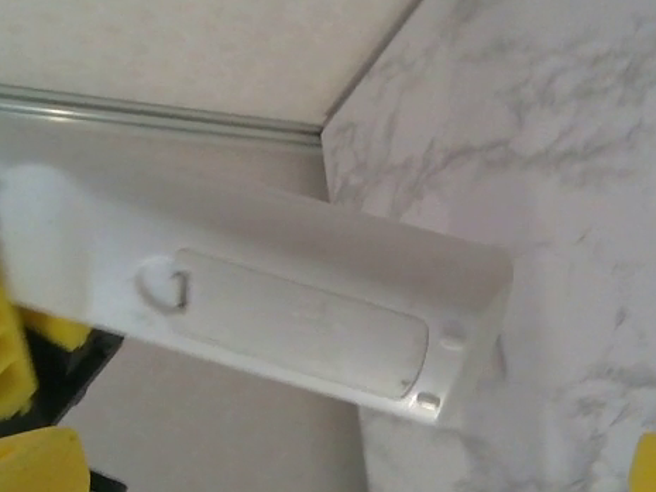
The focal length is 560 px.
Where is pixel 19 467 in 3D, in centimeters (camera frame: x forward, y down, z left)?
(7.9, 3.1, 4.3)

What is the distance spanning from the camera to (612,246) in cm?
41.9

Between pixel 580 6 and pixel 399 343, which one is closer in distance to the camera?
pixel 399 343

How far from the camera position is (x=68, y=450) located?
0.091 meters

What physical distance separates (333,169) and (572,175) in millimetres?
482

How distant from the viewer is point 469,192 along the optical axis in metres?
0.582

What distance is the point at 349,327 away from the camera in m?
0.126

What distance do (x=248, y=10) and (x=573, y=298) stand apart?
506 millimetres

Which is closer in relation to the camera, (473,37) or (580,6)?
(580,6)

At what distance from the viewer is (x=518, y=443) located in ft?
1.666

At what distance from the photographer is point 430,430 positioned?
0.635m

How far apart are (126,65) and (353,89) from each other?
1.081 ft

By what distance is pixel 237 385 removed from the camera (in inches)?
31.54

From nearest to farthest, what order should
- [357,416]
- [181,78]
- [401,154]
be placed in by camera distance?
[401,154], [181,78], [357,416]

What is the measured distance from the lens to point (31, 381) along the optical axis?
159 mm

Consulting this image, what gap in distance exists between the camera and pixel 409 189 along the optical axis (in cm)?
68.6

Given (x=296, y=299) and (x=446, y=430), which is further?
(x=446, y=430)

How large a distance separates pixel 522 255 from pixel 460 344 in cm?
41.9

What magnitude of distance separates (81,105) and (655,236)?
2.495ft

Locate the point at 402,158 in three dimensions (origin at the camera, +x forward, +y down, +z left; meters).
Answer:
(0.702, -0.111, -0.096)

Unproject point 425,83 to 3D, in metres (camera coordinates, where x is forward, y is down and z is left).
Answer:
(0.659, -0.194, -0.117)

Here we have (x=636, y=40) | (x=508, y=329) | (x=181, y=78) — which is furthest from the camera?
(x=181, y=78)

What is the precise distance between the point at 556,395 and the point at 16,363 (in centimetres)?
43.4
